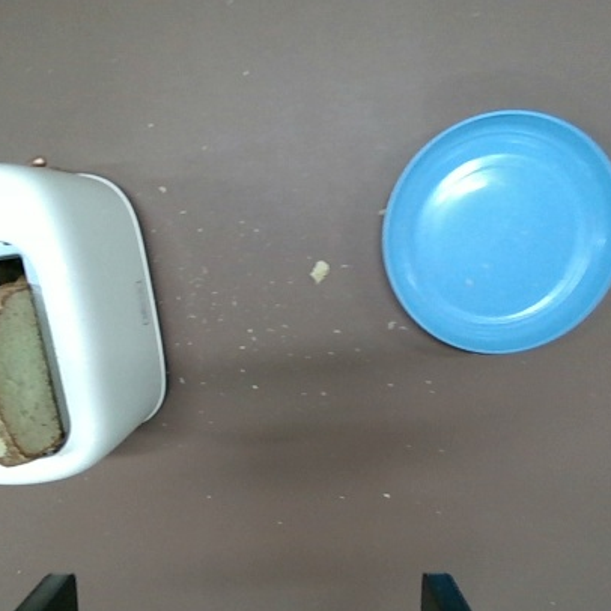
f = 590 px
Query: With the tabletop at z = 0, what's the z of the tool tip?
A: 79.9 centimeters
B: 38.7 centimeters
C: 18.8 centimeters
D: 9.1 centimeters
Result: B: 38.7 centimeters
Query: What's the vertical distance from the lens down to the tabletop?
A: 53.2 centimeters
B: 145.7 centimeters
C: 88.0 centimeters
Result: A: 53.2 centimeters
